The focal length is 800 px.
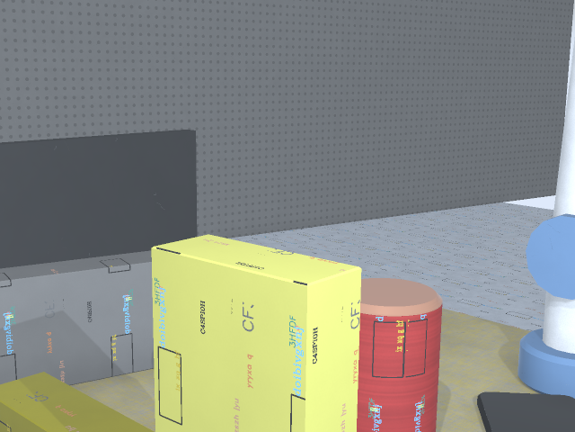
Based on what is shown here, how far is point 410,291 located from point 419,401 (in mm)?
72

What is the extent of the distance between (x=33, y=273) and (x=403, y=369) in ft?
0.994

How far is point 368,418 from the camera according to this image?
514 mm

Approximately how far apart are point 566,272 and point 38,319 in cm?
41.1

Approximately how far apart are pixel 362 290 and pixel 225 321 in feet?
0.689

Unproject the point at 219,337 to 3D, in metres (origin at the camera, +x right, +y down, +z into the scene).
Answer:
(-0.029, 0.052, 0.344)

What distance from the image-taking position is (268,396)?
1.081 feet

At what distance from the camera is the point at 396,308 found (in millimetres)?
500

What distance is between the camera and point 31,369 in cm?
63.0

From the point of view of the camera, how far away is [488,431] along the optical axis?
0.561 meters

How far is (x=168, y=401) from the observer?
14.68 inches

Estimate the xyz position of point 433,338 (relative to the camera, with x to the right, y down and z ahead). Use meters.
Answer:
(0.094, 0.079, 0.515)

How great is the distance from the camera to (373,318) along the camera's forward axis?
500 mm

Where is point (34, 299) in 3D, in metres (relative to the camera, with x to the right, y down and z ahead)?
(-0.195, 0.064, 0.621)

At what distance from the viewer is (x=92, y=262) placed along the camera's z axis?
663 mm

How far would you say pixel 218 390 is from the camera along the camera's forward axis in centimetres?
34.9

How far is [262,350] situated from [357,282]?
0.158ft
